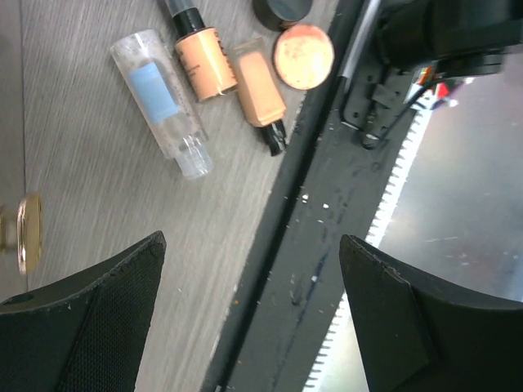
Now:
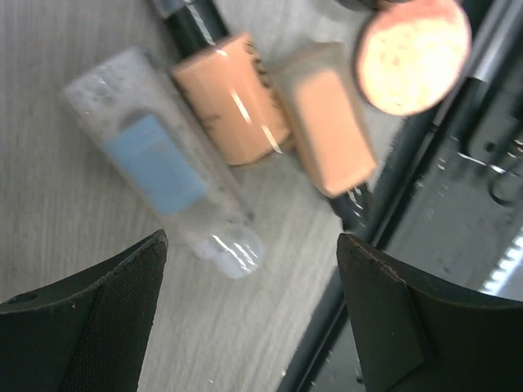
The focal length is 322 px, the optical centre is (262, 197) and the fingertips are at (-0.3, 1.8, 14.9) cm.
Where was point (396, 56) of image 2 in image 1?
[294, 54]
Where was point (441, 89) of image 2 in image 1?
[322, 76]
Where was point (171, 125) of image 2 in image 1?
[167, 71]
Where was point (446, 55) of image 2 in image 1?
[321, 57]
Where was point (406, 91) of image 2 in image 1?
[301, 74]
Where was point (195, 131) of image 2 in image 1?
[180, 78]
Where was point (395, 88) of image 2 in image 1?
[295, 72]
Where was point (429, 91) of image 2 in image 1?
[315, 75]
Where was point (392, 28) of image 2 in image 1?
[291, 39]
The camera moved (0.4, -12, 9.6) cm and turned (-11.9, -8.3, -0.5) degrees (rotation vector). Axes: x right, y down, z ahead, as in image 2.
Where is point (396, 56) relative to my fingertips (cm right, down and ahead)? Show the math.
Match in image 1: (294, 54)
Lens distortion: small
With the camera's turn undone = (294, 54) rotated by (11.9, 8.3, 0.5) degrees = (352, -41)
Disparity in y = -41 - 56 = -97 px
Pixels from centre = -41 - 197 = -238 px
Depth = (focal length × move down - pixels from centre × move ahead) / disparity = (322 × (-12) - (-238) × 9.6) / (-97) = (-3864 - (-2284.8)) / (-97) = -1579.2 / (-97) = 16.3 cm
Right of the camera = (x - centre x) × depth / focal length = (396 - 262) × 16.3 / 322 = 6.8 cm
Down from the camera = (y - centre y) × depth / focal length = (56 - 197) × 16.3 / 322 = -7.1 cm
Offset = (right, down, depth) - fingertips = (6.8, -7.1, 16.3) - (-0.3, 1.8, 14.9) = (7.1, -8.9, 1.4) cm
Would closing now pinch that exact spot? no
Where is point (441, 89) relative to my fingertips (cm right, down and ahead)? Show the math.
Match in image 1: (322, 76)
Lens distortion: small
With the camera's turn undone = (322, 76) rotated by (11.9, 8.3, 0.5) degrees = (384, -15)
Disparity in y = -15 - 89 = -104 px
Pixels from centre = -15 - 197 = -212 px
Depth = (focal length × move down - pixels from centre × move ahead) / disparity = (322 × (-12) - (-212) × 9.6) / (-104) = (-3864 - (-2035.2)) / (-104) = -1828.8 / (-104) = 17.6 cm
Right of the camera ≈ 10.0 cm
Down from the camera ≈ -6.0 cm
Offset = (right, down, depth) - fingertips = (10.0, -6.0, 17.6) - (-0.3, 1.8, 14.9) = (10.3, -7.8, 2.7) cm
Would closing now pinch that exact spot? no
